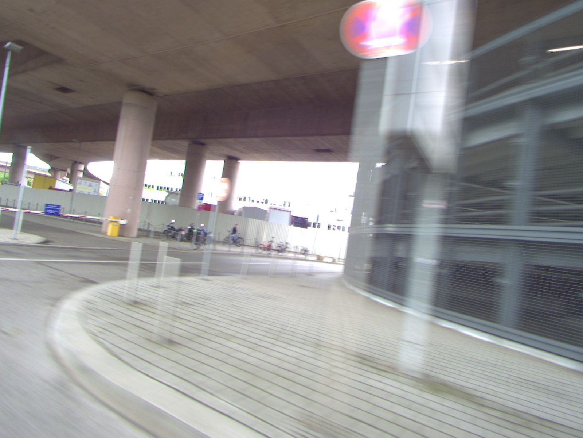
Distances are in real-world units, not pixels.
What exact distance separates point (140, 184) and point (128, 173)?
955mm

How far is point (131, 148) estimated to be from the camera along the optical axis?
22.0 metres

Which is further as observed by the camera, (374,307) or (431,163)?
(374,307)

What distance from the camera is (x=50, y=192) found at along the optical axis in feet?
133

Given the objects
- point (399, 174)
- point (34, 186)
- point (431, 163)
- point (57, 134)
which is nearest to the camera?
point (431, 163)

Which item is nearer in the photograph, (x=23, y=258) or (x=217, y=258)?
(x=23, y=258)

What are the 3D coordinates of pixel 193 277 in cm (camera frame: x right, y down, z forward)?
(-305, 174, 1111)

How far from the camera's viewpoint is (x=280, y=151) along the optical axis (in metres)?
32.5

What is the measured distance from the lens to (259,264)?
20.3 meters

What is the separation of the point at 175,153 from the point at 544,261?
40781 mm

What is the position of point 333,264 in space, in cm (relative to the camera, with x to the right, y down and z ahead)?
(377, 395, 3242)

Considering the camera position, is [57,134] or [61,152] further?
[61,152]

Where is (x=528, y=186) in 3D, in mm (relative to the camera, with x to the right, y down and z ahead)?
(4492, -586, 6869)

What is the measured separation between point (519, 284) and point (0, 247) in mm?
14101

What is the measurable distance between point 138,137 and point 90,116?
25629mm

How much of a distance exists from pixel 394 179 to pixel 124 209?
16.6 meters

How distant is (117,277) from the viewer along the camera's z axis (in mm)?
8825

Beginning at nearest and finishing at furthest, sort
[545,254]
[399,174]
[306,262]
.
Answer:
[545,254]
[399,174]
[306,262]

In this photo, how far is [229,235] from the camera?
110 feet

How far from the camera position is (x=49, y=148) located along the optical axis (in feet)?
184

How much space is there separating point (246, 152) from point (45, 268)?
90.5ft

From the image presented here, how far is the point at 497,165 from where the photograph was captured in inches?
392

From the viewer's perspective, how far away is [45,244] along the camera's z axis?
520 inches
